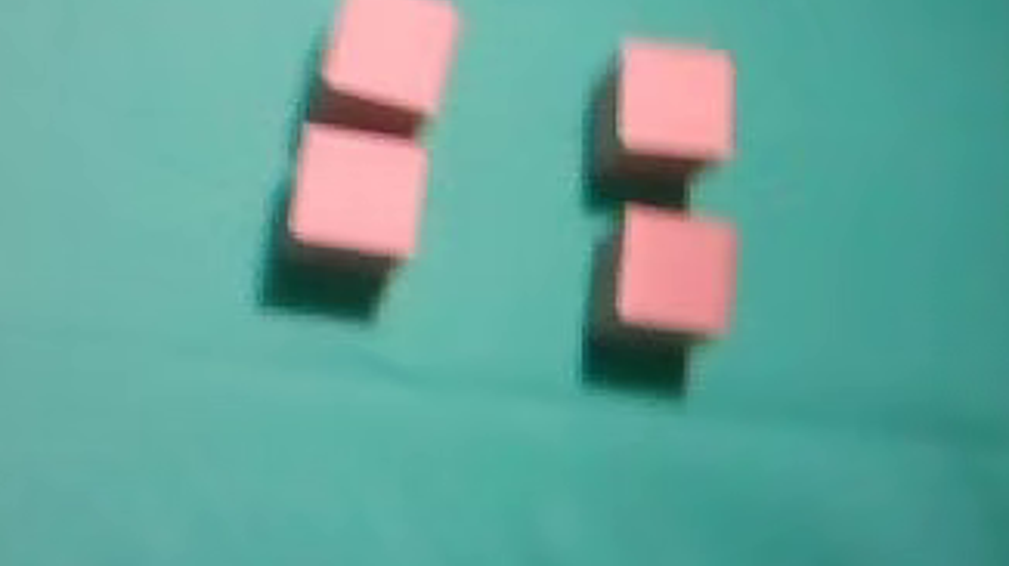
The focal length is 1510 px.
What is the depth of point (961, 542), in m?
0.41
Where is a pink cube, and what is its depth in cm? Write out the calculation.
Position in the image: (360, 180)
Opposite edges: (296, 187), (421, 208)
Span in the image = sqrt((421 - 296)**2 + (208 - 187)**2) = 127 px
True span ~ 3.0 cm
Distance = focal length * true span / span in the image = 1510 * 3.0 / 127 = 35.7 cm
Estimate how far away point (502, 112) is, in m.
0.40
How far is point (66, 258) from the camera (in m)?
0.37
